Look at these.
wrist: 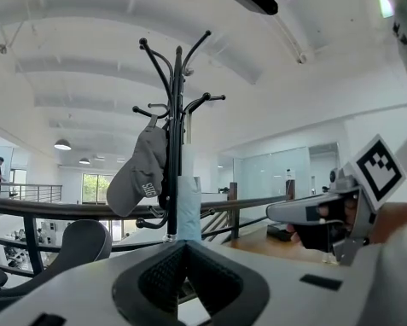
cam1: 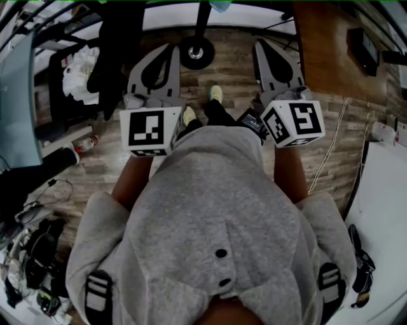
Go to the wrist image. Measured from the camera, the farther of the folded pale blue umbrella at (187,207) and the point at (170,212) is the point at (170,212).
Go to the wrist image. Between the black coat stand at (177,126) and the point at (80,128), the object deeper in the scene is the point at (80,128).
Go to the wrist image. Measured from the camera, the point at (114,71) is 238.1 cm away.
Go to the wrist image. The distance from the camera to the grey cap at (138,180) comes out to 27.9 cm.
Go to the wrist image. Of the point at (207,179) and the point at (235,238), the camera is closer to the point at (235,238).
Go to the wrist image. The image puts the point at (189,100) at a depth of 372.7 cm.
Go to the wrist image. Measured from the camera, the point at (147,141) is 30.3 cm away.
